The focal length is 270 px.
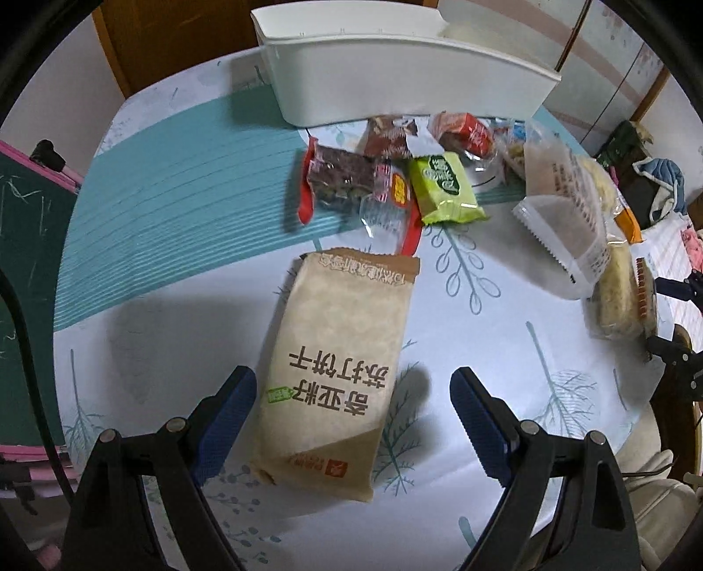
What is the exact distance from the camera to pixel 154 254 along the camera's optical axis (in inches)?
5.67

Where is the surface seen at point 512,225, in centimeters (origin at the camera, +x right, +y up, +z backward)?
(11.8, 5.2, -16.6)

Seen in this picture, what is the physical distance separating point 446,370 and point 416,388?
0.02 m

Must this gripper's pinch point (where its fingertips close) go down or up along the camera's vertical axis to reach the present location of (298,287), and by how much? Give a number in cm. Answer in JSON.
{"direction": "up", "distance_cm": 4.0}

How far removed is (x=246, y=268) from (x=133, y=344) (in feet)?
0.29

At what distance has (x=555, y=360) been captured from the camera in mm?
134

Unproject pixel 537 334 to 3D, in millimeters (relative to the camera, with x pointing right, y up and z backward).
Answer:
(118, -23, -140)

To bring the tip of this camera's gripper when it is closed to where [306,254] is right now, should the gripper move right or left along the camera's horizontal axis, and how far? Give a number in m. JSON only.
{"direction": "left", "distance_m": 0.023}

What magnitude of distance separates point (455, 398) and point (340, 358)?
0.177ft

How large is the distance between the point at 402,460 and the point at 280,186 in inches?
6.98

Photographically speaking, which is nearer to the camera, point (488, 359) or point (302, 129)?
point (488, 359)

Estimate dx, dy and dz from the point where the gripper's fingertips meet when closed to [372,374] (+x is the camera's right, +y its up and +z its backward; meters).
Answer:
(0.010, 0.001, 0.014)

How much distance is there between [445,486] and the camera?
109 mm

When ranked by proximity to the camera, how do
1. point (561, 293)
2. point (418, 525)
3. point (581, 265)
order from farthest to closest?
point (561, 293) > point (581, 265) > point (418, 525)

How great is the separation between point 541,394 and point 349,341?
0.12 meters

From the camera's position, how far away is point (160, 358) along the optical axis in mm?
123

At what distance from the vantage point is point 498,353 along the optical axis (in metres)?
0.14

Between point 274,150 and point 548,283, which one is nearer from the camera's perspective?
point 548,283

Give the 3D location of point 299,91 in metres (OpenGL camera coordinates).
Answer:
(-0.035, 0.146, -0.147)

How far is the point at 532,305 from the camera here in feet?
0.48

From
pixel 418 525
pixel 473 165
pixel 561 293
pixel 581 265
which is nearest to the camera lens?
pixel 418 525

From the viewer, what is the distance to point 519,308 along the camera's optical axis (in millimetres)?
145

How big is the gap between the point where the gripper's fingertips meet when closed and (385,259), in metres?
0.06

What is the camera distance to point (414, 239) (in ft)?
0.50

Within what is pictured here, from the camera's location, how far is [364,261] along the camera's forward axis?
13.5 centimetres

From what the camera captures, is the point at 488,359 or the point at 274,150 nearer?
the point at 488,359

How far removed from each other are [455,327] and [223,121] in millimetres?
258
